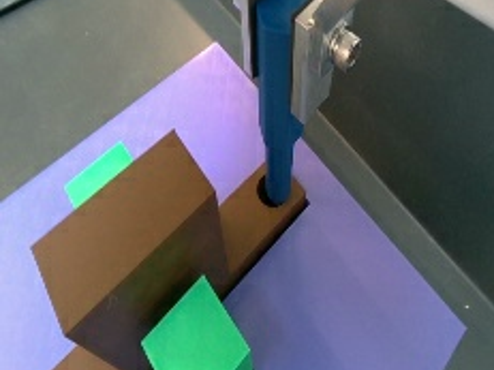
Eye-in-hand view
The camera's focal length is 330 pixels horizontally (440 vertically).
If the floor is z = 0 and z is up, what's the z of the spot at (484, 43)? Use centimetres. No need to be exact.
11 cm
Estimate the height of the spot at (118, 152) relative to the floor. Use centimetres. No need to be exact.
11 cm
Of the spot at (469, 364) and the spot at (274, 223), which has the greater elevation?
the spot at (274, 223)
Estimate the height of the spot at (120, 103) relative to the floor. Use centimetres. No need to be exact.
0 cm
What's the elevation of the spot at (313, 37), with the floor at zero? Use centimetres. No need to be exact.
17 cm
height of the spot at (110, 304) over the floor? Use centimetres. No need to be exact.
13 cm
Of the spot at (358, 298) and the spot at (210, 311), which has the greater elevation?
the spot at (210, 311)
